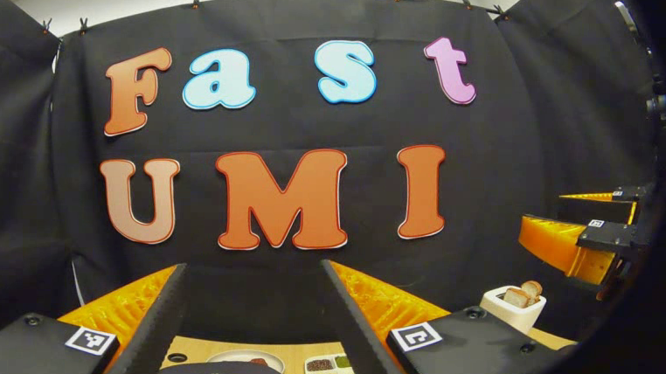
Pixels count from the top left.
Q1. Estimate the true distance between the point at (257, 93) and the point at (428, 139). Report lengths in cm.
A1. 52.4

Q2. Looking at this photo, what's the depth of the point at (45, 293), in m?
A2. 0.510

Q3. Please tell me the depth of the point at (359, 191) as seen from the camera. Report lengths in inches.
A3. 30.1

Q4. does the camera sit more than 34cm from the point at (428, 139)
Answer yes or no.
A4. yes

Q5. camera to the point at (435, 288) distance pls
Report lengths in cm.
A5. 75.5

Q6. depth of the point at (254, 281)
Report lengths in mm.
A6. 744

